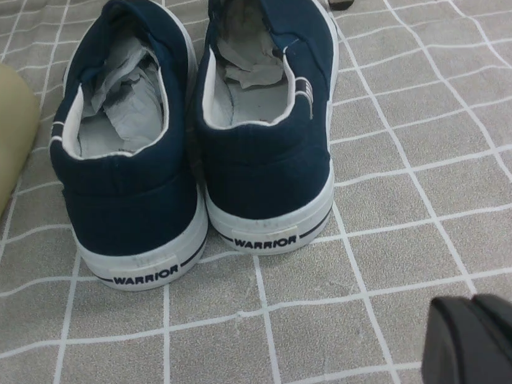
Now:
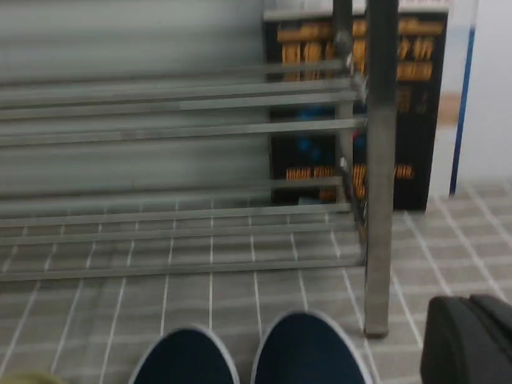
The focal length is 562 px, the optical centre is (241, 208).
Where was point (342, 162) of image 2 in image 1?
out of view
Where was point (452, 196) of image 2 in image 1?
out of view
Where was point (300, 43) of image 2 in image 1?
out of view
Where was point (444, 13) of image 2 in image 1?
out of view
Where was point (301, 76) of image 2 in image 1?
out of view
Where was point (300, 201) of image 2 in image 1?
out of view
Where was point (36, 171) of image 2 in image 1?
out of view
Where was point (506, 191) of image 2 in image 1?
out of view
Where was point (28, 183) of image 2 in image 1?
out of view
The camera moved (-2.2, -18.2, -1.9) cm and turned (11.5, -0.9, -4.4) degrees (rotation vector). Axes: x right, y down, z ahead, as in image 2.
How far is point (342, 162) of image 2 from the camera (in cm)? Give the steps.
Same point in image 1: out of view, so can't triangulate
Depth by eye ≈ 64.3 cm
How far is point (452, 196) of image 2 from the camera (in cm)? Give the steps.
Same point in image 1: out of view, so can't triangulate
Depth by eye ≈ 71.1 cm
